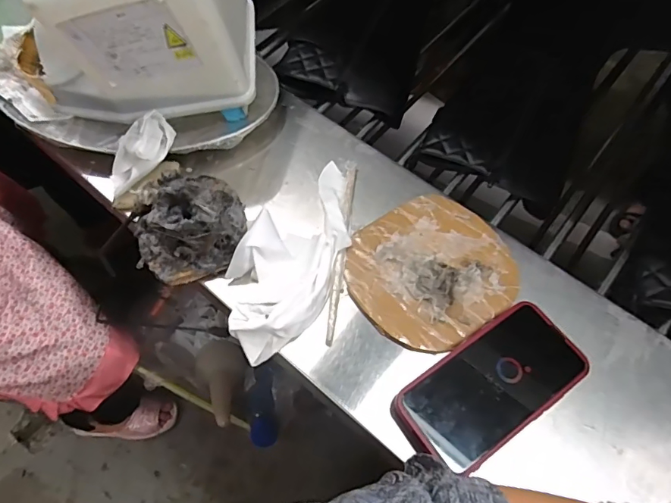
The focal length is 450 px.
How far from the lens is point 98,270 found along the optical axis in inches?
40.36

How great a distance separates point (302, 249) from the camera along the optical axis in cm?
44.6

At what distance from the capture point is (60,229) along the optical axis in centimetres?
95.2

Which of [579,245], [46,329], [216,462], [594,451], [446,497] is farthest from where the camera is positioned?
[216,462]

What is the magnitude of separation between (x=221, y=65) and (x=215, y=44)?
0.078 ft

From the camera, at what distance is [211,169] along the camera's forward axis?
19.76 inches

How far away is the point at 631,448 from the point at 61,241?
3.409ft

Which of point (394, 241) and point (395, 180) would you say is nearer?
point (394, 241)

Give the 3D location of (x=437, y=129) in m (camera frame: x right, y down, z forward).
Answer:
(0.121, -0.146, 0.550)

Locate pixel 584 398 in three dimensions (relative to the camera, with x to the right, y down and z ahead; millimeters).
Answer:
(211, 125, 399)

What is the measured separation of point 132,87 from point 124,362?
1.510ft

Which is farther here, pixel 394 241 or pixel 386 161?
pixel 386 161

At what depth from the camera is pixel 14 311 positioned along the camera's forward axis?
637mm

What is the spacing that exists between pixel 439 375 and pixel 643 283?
0.254 m

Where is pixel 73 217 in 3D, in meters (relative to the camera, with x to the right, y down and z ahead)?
(-0.576, -0.074, 0.962)

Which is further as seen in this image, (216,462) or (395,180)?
(216,462)

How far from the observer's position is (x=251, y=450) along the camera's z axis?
1043 millimetres

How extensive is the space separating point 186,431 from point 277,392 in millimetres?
517

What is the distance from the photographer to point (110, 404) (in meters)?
0.922

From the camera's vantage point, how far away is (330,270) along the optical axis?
1.406 ft

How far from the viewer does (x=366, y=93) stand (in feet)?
1.824

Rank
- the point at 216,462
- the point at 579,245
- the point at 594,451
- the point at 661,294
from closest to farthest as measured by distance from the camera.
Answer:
the point at 594,451 < the point at 661,294 < the point at 579,245 < the point at 216,462

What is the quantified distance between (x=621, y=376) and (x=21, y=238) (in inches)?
33.13
